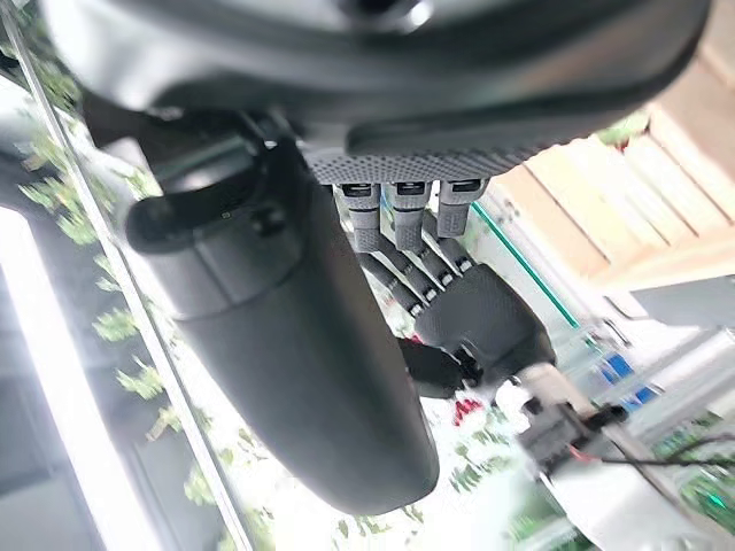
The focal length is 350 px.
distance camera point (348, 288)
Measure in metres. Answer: 0.071 m
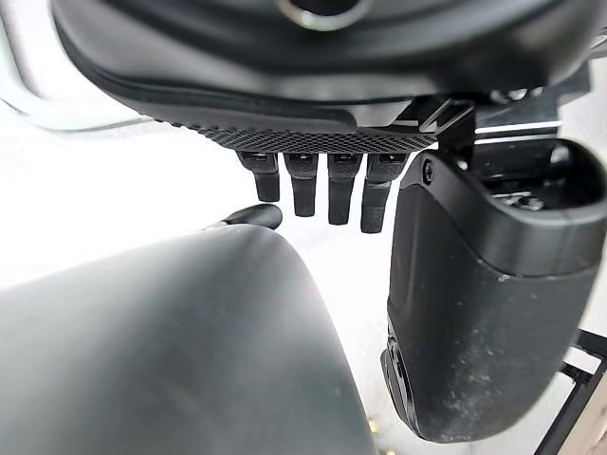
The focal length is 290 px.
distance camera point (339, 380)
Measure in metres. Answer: 0.100 m
